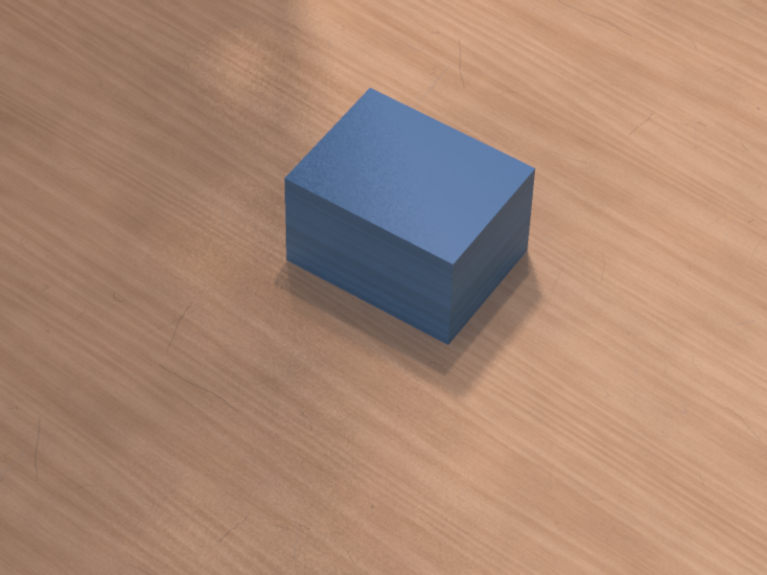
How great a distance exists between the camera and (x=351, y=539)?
0.65m

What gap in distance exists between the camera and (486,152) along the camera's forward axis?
69.3cm

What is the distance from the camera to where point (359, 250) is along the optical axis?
688 millimetres

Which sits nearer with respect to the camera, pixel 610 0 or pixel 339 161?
pixel 339 161

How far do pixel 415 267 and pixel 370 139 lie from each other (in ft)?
0.14

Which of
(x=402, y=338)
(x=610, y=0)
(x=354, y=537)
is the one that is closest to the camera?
(x=354, y=537)

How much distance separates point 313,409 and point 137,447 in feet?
0.17

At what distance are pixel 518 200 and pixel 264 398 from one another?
9.1 centimetres

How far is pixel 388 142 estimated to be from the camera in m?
0.69

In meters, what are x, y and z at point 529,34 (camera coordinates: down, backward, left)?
(-0.081, -0.775, -0.047)

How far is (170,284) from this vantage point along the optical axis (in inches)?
27.80

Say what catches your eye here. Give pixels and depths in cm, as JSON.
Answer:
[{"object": "block", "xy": [408, 215], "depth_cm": 67.7}]

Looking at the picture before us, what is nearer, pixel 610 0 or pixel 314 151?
pixel 314 151

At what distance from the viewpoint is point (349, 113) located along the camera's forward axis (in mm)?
702

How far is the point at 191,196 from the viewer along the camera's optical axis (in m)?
0.73

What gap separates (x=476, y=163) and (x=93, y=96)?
0.14 meters

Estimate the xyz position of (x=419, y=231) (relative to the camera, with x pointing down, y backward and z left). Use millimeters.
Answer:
(-16, -673, -10)

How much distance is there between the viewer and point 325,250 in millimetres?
697
